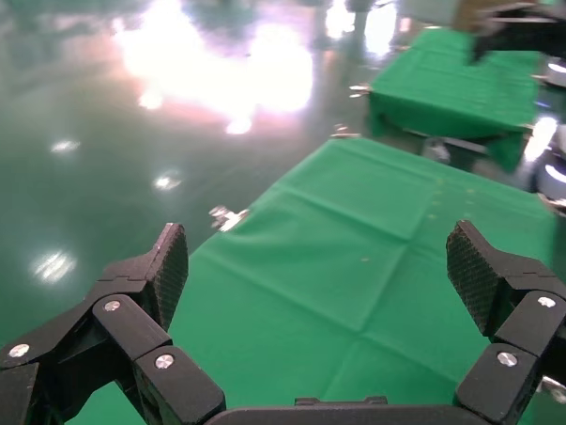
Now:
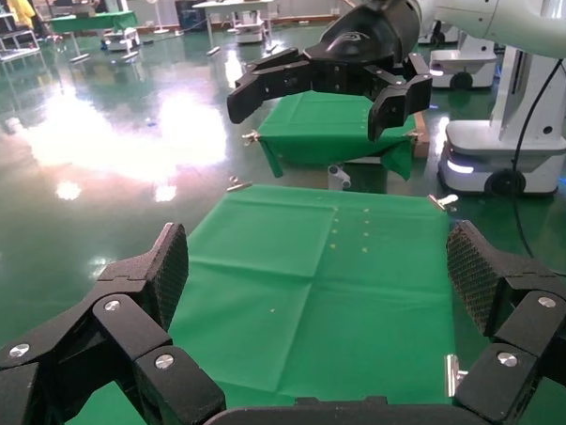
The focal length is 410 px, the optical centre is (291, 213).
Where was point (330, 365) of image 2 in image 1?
[416, 327]
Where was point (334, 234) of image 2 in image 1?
[434, 206]
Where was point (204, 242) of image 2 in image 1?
[305, 178]
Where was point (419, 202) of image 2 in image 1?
[526, 198]
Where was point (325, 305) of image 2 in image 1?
[417, 270]
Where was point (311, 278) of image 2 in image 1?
[406, 241]
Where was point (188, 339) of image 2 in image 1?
[283, 265]
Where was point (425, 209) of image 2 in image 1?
[532, 206]
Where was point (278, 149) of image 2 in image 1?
[384, 108]
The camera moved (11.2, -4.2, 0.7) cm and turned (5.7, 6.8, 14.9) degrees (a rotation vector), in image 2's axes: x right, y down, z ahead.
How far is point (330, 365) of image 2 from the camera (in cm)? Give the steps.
Same point in image 1: (416, 327)
Lens distortion: small
Corrected for the turn = (416, 327) rotated by (-5.7, -6.8, -14.9) degrees = (398, 337)
Disparity in x = 398 − 330 = 68 px
Pixels from centre = 398 − 291 = 107 px
Depth = (focal length × move right − pixels from centre × move ahead) / disparity = (410 × 11.2 − 107 × 0.7) / 68 = (4592 − 74.9) / 68 = 4517.1 / 68 = 66.4 cm
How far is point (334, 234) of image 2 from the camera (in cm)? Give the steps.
Same point in image 1: (434, 206)
Lens distortion: small
Corrected for the turn = (434, 206) rotated by (-5.7, -6.8, -14.9) degrees = (381, 217)
Disparity in x = 381 − 334 = 47 px
Pixels from centre = 381 − 291 = 90 px
Depth = (focal length × move right − pixels from centre × move ahead) / disparity = (410 × 11.2 − 90 × 0.7) / 47 = (4592 − 63) / 47 = 4529 / 47 = 96.4 cm
